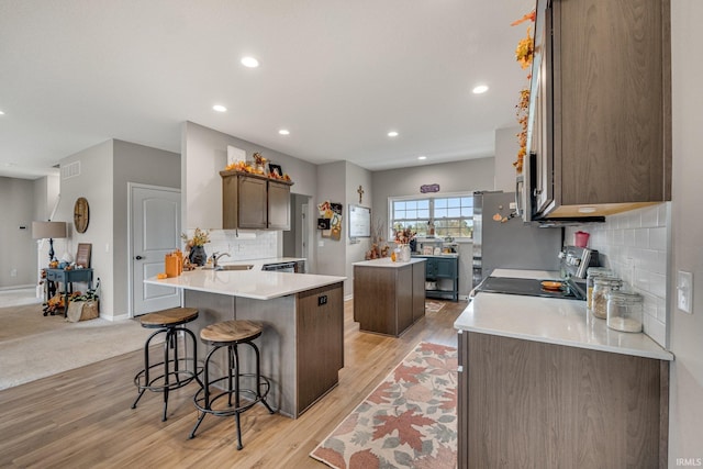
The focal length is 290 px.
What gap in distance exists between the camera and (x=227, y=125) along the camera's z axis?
3.92 meters

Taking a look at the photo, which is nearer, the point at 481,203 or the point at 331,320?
the point at 331,320

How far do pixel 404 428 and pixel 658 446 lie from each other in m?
1.29

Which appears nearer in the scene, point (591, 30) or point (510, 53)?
point (591, 30)

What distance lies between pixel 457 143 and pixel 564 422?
4386mm

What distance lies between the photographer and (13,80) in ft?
8.90

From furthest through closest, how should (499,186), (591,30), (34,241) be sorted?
1. (34,241)
2. (499,186)
3. (591,30)

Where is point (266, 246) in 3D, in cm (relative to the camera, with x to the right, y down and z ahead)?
(-144, 20, 499)

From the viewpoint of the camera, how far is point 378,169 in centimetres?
670

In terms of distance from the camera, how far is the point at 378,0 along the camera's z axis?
6.05 feet

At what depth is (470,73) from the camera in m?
2.70

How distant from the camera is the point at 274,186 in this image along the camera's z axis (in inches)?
183

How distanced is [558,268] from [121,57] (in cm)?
455

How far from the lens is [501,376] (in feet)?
4.09

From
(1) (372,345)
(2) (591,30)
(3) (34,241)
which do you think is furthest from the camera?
(3) (34,241)

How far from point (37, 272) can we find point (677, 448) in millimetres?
10451

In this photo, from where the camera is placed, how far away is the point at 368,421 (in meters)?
2.01

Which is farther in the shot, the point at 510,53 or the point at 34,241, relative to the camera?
the point at 34,241

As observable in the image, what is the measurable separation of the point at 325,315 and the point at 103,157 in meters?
4.67

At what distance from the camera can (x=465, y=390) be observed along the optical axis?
132 centimetres

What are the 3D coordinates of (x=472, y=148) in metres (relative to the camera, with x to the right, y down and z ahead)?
(2.11, -1.49, 5.14)

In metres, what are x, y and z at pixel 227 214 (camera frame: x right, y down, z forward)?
(-1.73, -0.28, 4.12)

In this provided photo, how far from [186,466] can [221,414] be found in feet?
0.92
